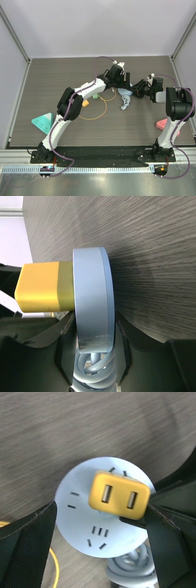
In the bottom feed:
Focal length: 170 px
<question>Would a move to the left bring the gripper in line with the plug @ (118, 494)? Reply YES or NO.</question>
<answer>NO</answer>
<question>Could you estimate how far the plug @ (118, 494) is from the camera, in m? No need to be exact.</question>
<answer>0.11</answer>
